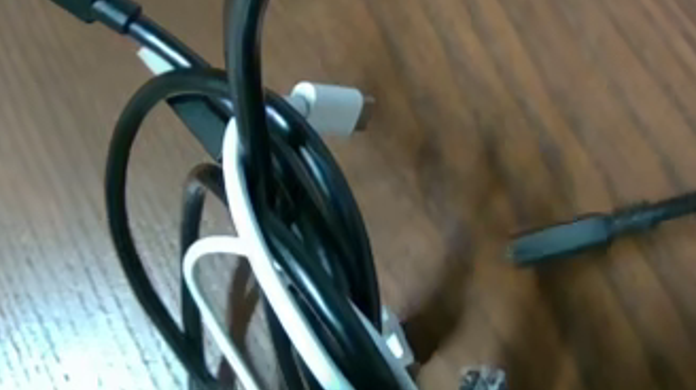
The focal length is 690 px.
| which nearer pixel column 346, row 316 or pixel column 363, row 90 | pixel column 346, row 316 |
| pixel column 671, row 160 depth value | 18.8 centimetres |
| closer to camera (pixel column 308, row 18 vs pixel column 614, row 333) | pixel column 614, row 333 |
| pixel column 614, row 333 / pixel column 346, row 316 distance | 11.2 centimetres |
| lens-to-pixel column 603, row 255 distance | 18.5 centimetres |
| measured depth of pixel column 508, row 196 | 19.0 centimetres |
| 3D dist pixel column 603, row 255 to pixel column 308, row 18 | 10.8 centimetres |
